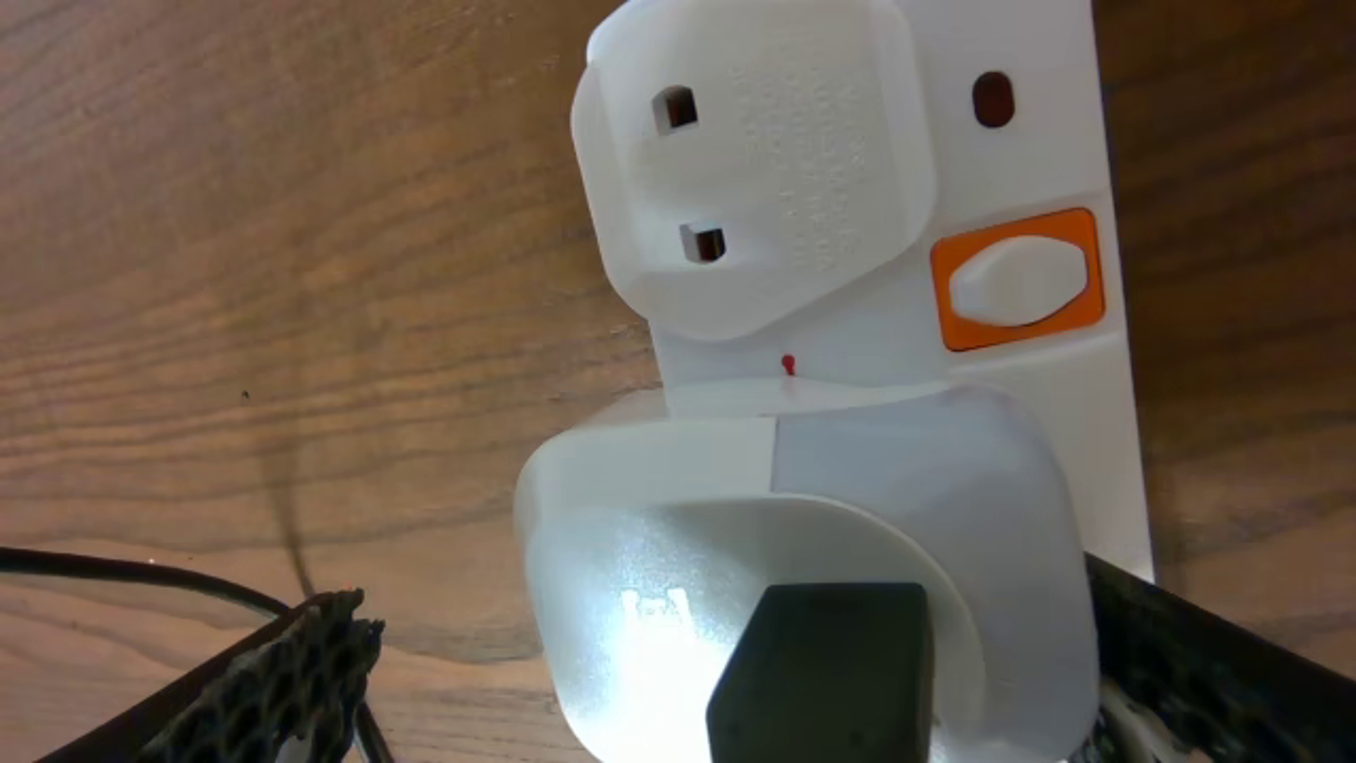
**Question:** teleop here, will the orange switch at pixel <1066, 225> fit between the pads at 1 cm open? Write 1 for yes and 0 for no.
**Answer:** 0

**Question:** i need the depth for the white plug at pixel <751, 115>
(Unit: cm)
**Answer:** ~9.1 cm

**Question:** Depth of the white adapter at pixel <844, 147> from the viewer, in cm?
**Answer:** ~8.7 cm

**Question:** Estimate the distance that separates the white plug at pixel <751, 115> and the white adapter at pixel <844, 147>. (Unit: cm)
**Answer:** ~1.3 cm

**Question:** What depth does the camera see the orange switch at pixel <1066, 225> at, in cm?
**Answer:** ~8.8 cm

